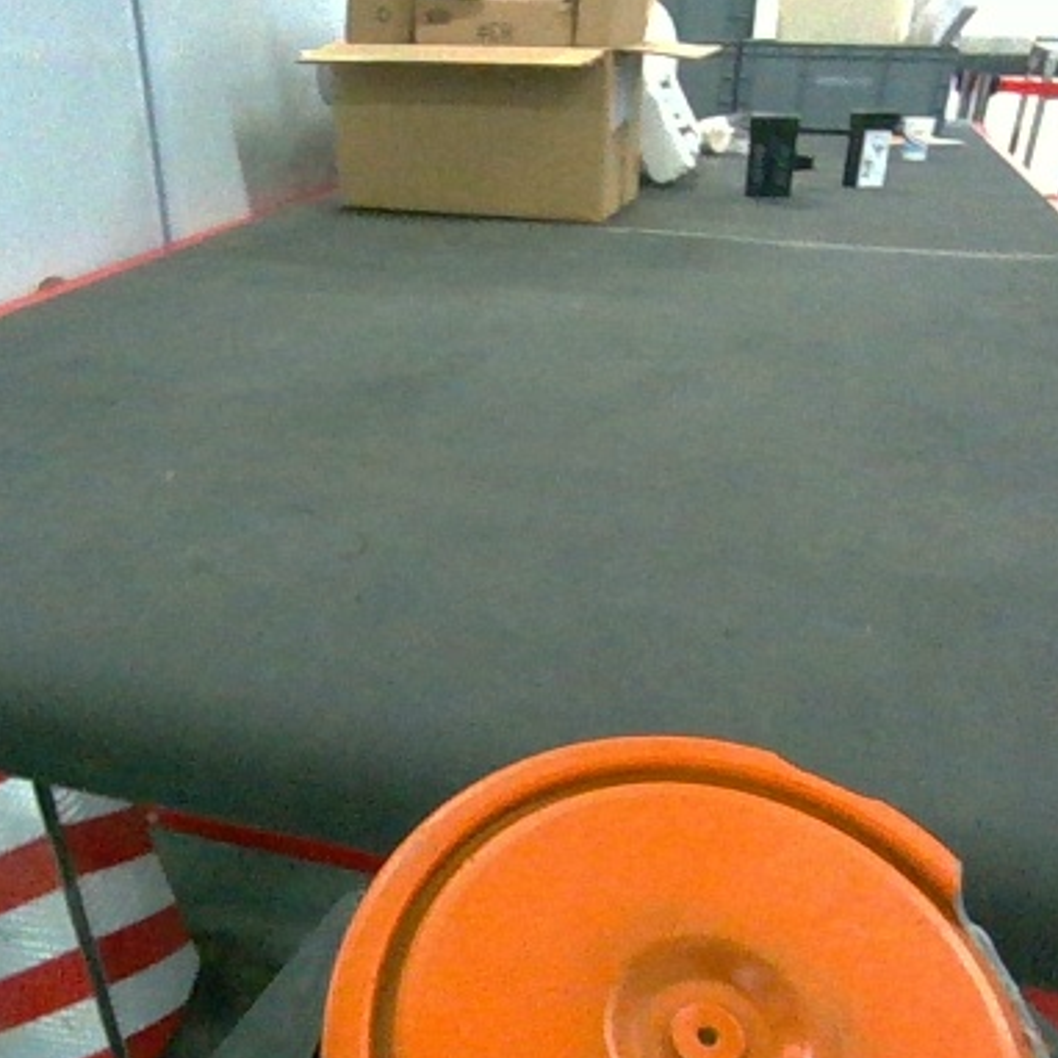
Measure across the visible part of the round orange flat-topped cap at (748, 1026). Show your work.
Physical size ≈ 4.5 cm
Opposite edges: (328, 1026), (1020, 1026)
Apparent size = 1020 - 328 = 692 px
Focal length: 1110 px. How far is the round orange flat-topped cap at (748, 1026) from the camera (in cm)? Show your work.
Depth = focal length × physical size / apparent size = 1110 × 4.5 / 692 = 7.2 cm
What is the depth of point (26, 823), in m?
1.020
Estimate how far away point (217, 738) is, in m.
0.581
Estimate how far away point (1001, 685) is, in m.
0.585
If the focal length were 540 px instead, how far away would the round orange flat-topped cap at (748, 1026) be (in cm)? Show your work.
Depth = focal length × physical size / apparent size = 540 × 4.5 / 692 = 3.5 cm
